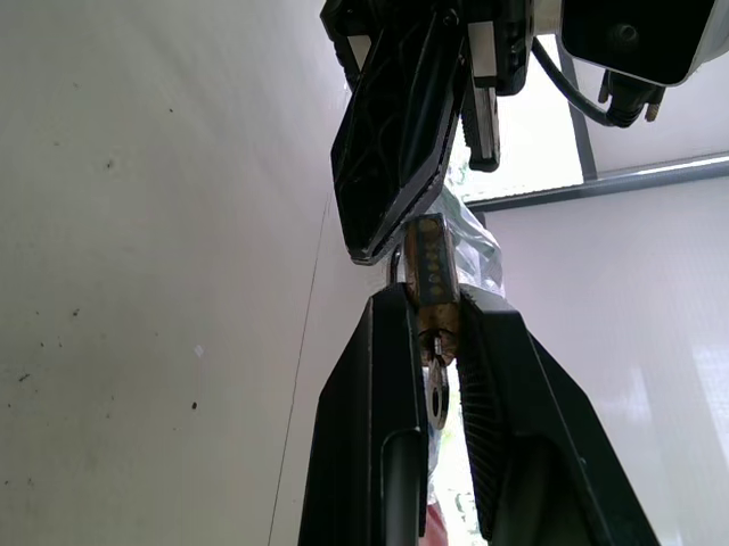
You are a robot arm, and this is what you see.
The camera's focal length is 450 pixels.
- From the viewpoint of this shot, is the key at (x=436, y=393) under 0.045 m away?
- nope
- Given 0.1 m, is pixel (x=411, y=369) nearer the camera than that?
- yep
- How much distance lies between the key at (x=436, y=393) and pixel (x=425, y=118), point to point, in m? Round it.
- 0.06 m
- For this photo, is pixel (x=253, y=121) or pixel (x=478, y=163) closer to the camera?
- pixel (x=478, y=163)
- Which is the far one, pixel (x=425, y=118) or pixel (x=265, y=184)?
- pixel (x=265, y=184)
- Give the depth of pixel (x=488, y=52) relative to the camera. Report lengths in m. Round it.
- 0.13 m
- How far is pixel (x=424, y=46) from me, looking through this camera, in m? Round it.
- 0.11 m
